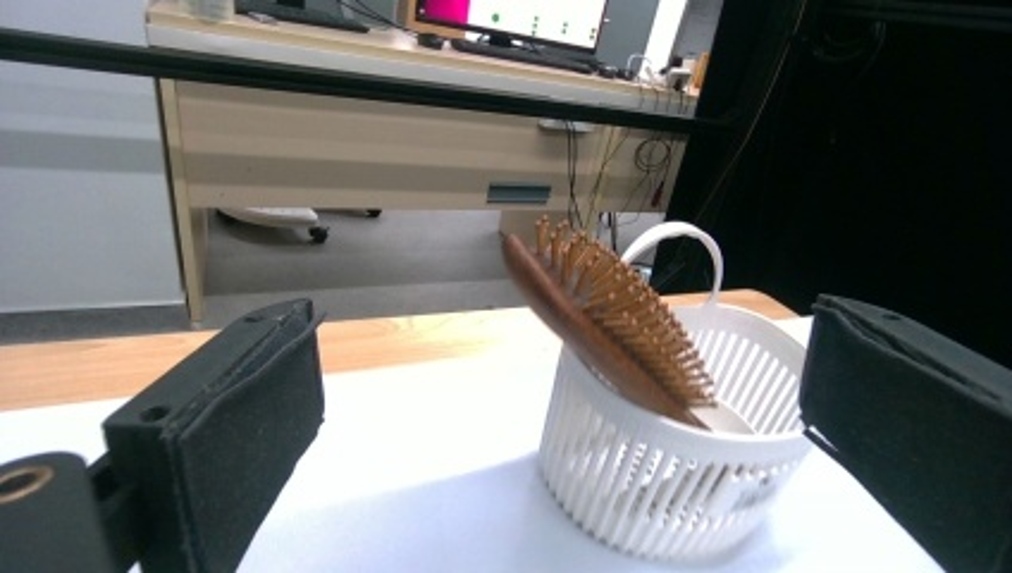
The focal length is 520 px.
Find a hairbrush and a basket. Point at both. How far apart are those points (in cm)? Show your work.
Hairbrush: at (585, 292), depth ≈ 21.3 cm
Basket: at (664, 485), depth ≈ 25.3 cm
Difference in the image plane ≈ 10.5 cm
Depth difference = 25.3 - 21.3 = 4.0 cm
Straight-line distance = sqrt(difference in the image plane^2 + depth difference^2) = sqrt(10.5^2 + 4.0^2) = 11.2 cm
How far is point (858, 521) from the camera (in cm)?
33.5
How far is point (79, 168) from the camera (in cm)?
107.8
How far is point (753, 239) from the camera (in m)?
1.52
